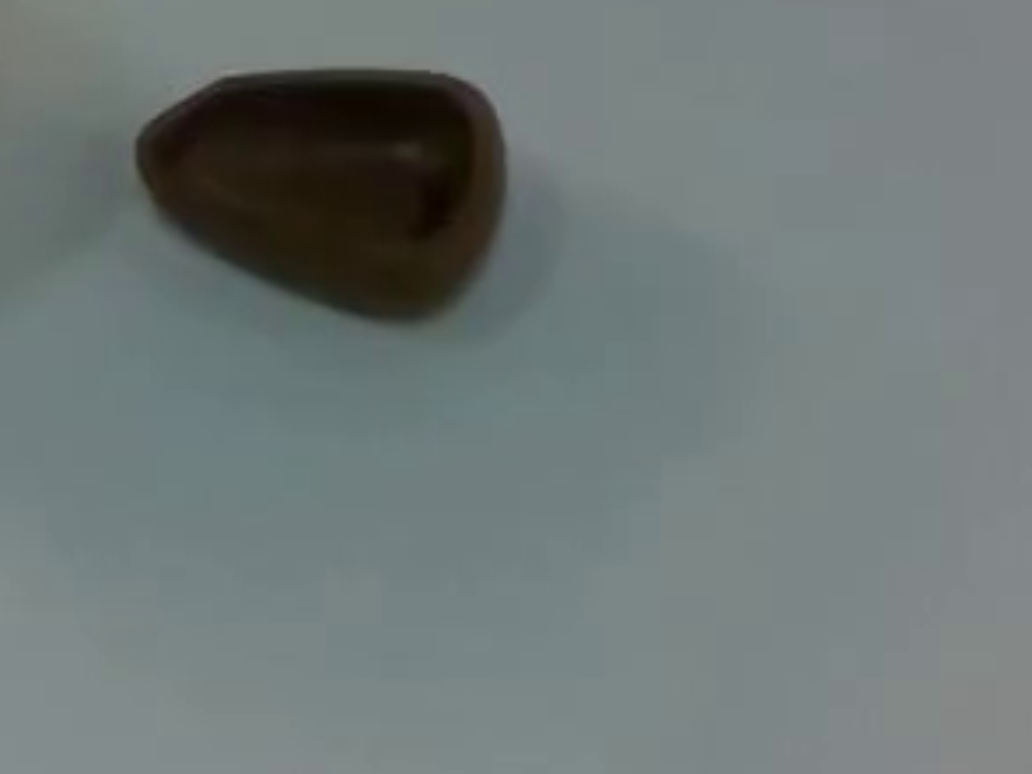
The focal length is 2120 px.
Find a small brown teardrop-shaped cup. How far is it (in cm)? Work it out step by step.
Location: (341, 183)
Endpoints: (152, 194), (502, 194)
Apparent size = 502 - 152 = 350 px
Actual size ≈ 8.8 cm
Distance = focal length * actual size / apparent size = 2120 * 8.8 / 350 = 53.3 cm
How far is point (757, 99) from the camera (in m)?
0.592
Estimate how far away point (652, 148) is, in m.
0.578
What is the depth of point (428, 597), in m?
0.477
